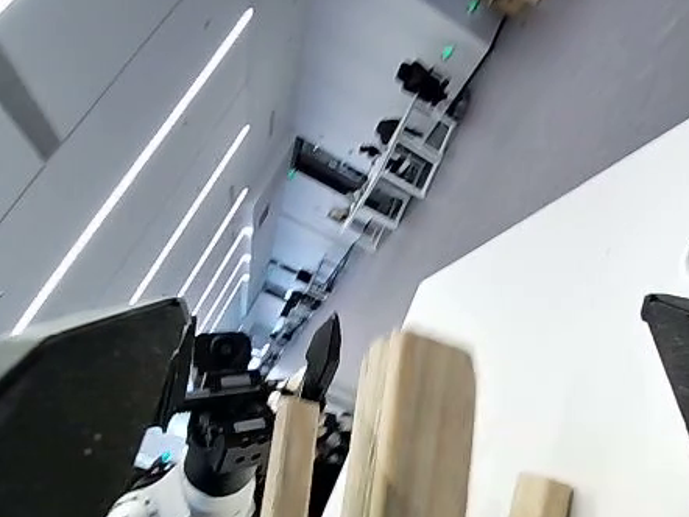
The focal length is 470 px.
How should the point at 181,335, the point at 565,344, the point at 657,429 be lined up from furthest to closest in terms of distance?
the point at 565,344
the point at 657,429
the point at 181,335

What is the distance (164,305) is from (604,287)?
35.3cm

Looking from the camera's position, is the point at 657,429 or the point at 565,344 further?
the point at 565,344

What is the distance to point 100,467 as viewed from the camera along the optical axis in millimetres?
73

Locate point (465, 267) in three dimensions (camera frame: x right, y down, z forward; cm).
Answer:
(18.2, 1.3, 69.5)

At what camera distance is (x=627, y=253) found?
0.348m

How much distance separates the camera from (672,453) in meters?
0.224

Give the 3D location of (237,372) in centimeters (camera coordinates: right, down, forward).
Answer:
(-8.1, 8.9, 37.6)

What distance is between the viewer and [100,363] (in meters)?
0.075

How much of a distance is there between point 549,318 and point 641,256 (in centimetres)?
10.3

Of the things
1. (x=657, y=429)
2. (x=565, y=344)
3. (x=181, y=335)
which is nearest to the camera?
(x=181, y=335)

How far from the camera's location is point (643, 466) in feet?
0.781

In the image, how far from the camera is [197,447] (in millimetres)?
371

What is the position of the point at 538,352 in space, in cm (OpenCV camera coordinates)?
(17.2, 8.3, 39.7)

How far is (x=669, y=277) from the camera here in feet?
0.957

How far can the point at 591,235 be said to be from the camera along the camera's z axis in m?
0.407

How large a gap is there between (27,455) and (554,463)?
33.1 cm

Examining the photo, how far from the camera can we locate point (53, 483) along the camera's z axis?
64 millimetres

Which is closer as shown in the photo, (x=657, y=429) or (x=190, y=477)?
(x=657, y=429)

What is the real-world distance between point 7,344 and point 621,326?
13.60 inches

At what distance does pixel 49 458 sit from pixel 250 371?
1.073 ft

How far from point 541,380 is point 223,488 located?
0.881 feet
